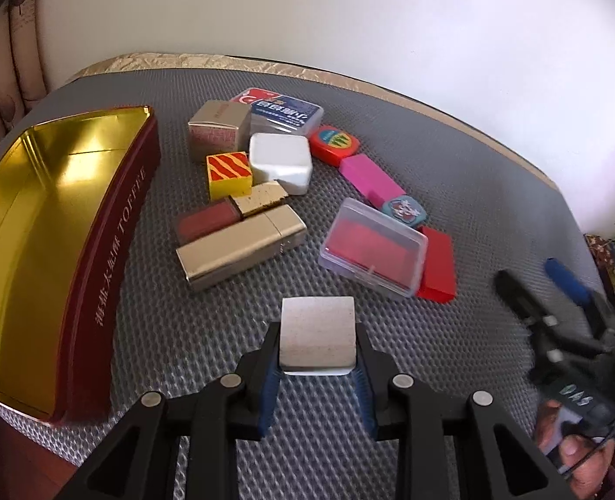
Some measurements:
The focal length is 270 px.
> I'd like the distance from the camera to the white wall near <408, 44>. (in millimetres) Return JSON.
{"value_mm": 314}
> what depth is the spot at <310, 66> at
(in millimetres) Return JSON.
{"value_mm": 394}
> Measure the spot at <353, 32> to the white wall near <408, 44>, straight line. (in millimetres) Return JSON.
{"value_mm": 92}
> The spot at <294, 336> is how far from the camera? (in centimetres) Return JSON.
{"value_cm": 9.9}
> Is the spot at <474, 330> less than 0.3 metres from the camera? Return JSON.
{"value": true}
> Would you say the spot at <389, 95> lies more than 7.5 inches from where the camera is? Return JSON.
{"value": true}
